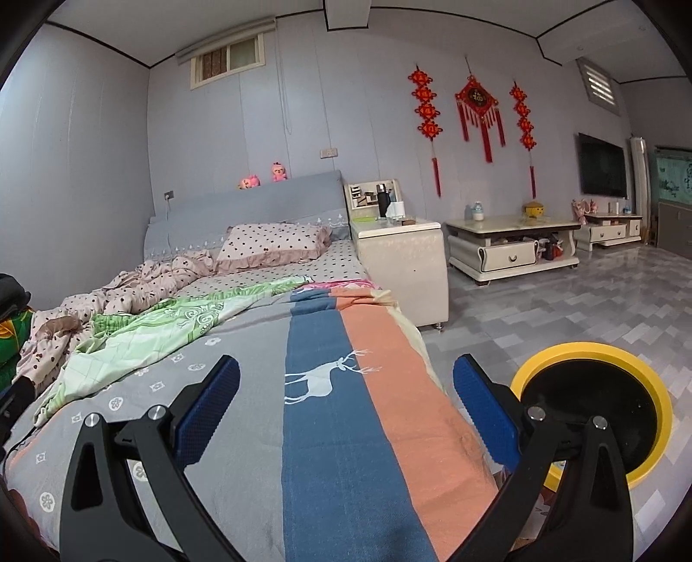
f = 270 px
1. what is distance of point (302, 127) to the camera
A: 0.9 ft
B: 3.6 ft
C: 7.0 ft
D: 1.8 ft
C
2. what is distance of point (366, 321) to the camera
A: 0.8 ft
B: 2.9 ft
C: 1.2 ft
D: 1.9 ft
D
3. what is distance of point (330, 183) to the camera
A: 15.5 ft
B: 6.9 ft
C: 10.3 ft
B
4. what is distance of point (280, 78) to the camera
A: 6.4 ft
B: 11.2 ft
A
